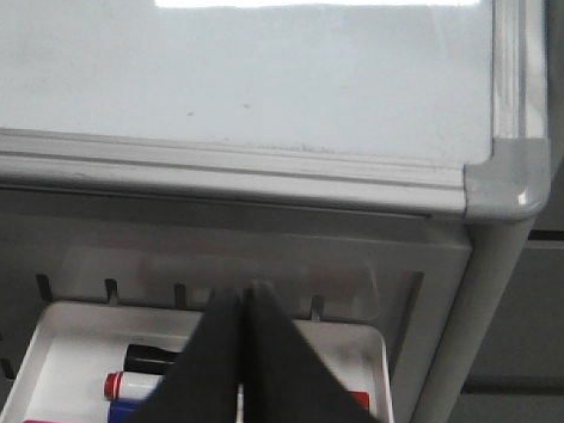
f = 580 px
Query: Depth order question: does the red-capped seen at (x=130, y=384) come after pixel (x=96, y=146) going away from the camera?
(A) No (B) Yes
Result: (B)
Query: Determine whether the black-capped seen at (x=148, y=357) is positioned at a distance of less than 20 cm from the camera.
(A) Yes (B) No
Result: (B)
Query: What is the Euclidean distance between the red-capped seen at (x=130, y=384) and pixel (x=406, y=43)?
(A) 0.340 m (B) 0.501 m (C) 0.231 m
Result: (C)
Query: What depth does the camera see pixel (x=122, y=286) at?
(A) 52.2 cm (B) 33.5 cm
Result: (B)
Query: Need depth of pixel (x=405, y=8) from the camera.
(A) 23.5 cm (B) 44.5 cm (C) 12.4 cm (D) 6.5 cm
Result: (A)
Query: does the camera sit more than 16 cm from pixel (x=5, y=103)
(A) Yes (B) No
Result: (A)
